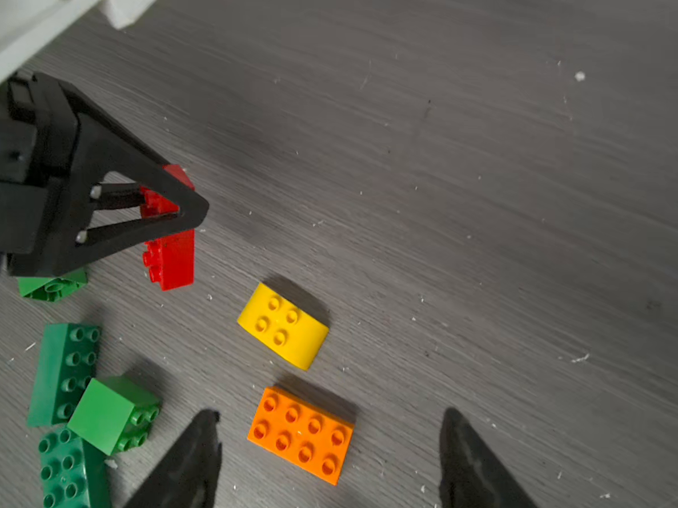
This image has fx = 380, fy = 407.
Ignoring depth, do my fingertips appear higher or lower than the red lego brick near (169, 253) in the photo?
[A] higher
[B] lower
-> [B]
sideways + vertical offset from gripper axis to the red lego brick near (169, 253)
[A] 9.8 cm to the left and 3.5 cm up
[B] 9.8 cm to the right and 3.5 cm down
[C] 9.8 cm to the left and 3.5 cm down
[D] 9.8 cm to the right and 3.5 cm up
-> [C]
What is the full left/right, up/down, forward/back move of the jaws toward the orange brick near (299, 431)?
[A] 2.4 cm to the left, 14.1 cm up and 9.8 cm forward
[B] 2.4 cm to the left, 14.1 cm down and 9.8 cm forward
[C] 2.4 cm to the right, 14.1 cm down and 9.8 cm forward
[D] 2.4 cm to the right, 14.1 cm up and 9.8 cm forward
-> [B]
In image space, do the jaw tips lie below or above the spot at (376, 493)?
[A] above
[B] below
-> [A]
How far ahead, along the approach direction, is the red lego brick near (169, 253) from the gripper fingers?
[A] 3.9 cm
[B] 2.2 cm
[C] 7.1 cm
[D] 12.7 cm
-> [D]
